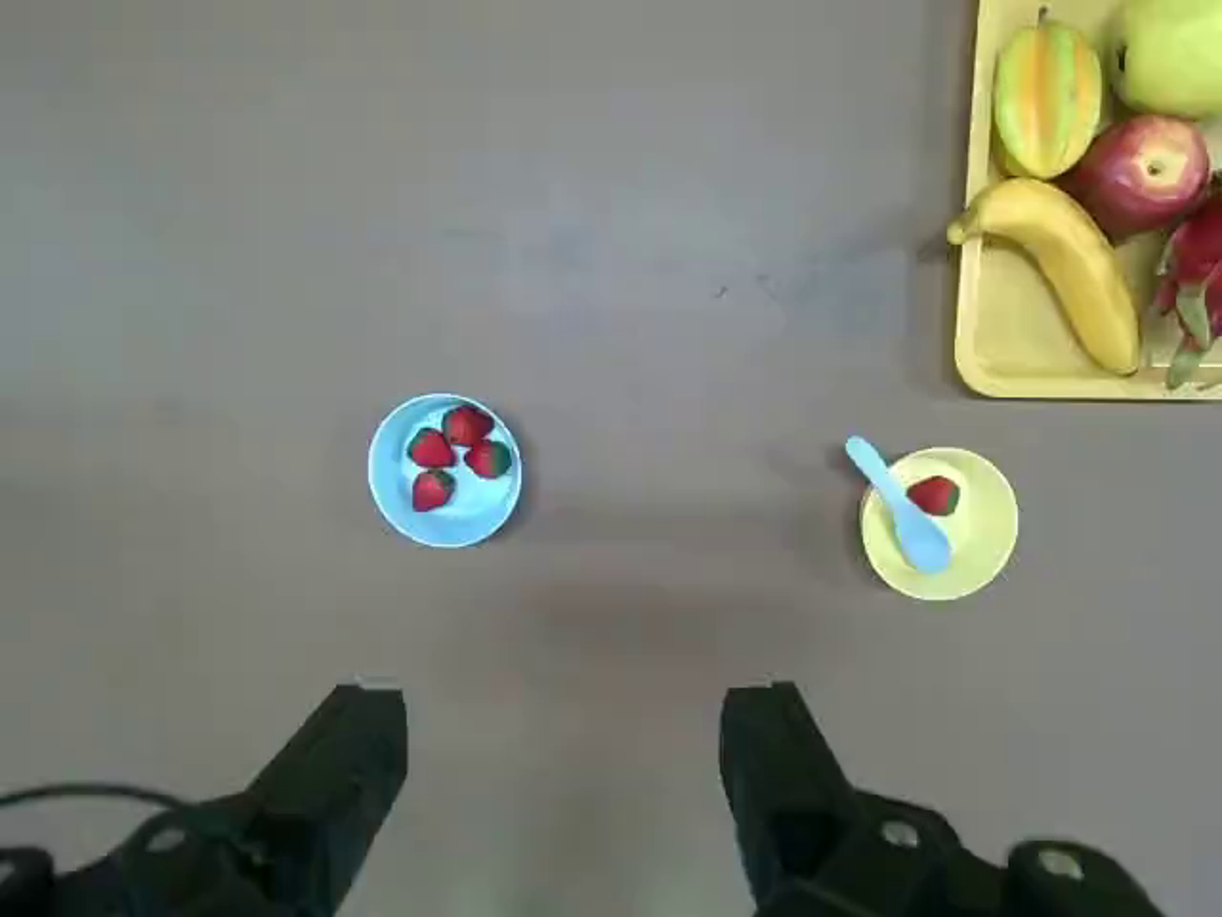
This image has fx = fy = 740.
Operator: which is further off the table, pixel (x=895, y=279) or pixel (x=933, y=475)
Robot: pixel (x=933, y=475)
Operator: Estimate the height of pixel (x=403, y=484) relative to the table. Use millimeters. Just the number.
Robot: 22
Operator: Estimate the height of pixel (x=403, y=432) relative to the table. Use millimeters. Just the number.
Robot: 25
